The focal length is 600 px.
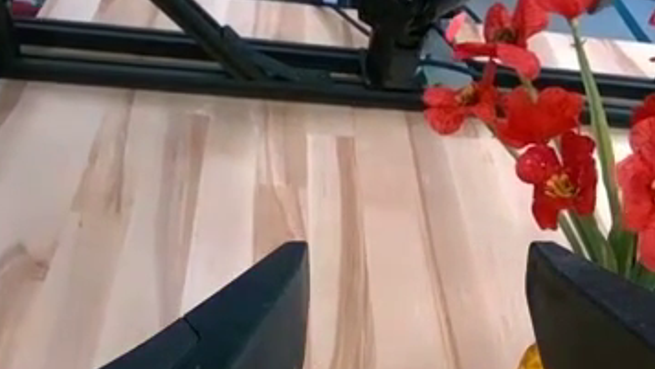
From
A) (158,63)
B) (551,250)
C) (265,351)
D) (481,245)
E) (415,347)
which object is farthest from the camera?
(158,63)

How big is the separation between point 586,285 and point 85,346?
360 millimetres

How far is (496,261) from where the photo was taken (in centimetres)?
46.6

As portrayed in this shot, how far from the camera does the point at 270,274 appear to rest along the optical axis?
0.09m

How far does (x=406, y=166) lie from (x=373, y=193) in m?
0.05

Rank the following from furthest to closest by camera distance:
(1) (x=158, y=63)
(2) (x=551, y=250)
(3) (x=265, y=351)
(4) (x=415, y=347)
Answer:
1. (1) (x=158, y=63)
2. (4) (x=415, y=347)
3. (2) (x=551, y=250)
4. (3) (x=265, y=351)

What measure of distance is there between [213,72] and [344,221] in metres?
0.20

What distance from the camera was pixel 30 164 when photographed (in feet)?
1.57

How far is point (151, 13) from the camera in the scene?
63.6 cm

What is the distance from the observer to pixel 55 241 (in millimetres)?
430

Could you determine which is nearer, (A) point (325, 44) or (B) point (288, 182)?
(B) point (288, 182)

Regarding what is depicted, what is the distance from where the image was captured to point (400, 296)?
432mm

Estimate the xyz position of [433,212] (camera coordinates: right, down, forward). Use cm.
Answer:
(9.0, 2.3, 49.4)

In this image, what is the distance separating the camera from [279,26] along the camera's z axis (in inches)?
25.85

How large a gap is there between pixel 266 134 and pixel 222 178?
0.07 m

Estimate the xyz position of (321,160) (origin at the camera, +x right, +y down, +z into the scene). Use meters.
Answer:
(-0.004, -0.021, 0.523)

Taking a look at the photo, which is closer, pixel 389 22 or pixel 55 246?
pixel 55 246

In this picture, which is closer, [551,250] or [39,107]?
[551,250]

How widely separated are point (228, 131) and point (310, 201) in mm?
105

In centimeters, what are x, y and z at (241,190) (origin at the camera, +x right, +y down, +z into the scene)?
(-6.8, 0.4, 48.7)

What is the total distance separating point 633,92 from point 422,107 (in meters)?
0.26

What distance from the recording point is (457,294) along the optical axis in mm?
439

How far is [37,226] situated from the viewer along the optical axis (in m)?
0.44
